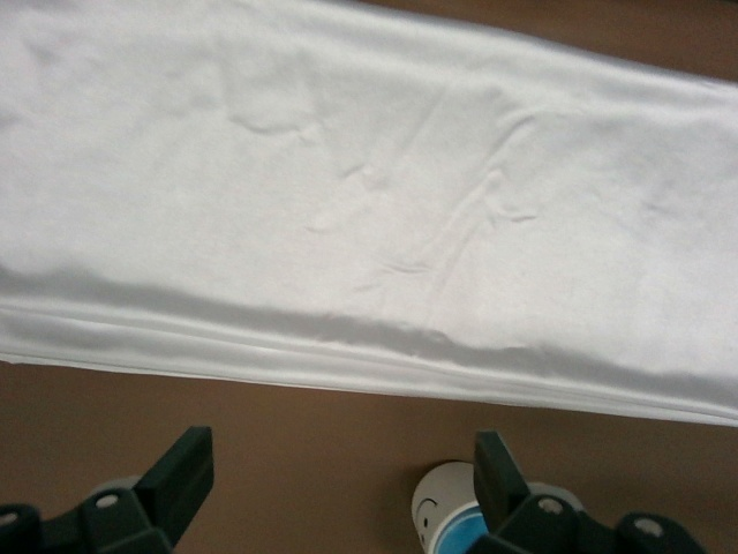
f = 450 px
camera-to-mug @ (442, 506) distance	0.369 meters.
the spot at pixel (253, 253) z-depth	0.408 meters.
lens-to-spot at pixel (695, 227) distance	0.458 meters.
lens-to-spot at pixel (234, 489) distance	0.416 meters.
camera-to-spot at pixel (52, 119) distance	0.386 meters.
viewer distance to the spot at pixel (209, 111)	0.401 meters.
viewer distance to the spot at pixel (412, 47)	0.419 meters.
